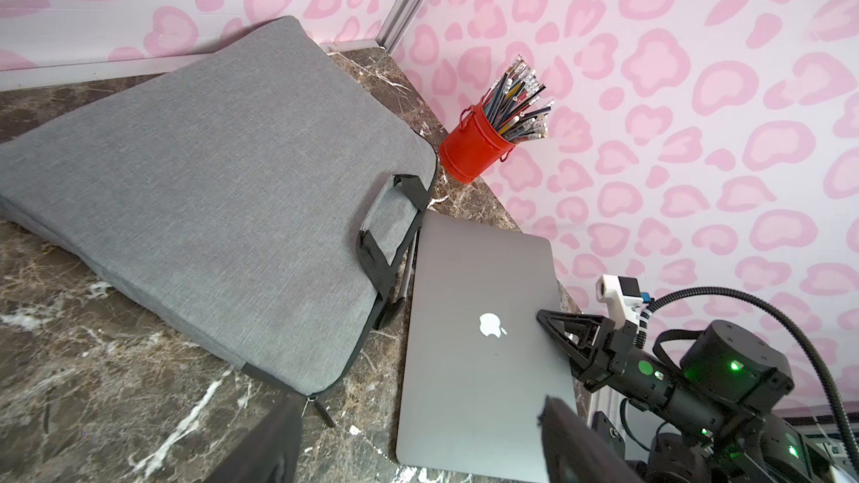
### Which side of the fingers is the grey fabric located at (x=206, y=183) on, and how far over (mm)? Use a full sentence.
The off-center distance of the grey fabric from the gripper centerline is 202 mm left.

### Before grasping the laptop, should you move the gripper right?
yes

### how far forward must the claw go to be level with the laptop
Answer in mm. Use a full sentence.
Only counting the approach direction, the laptop is forward of the fingertip plane by 225 mm.

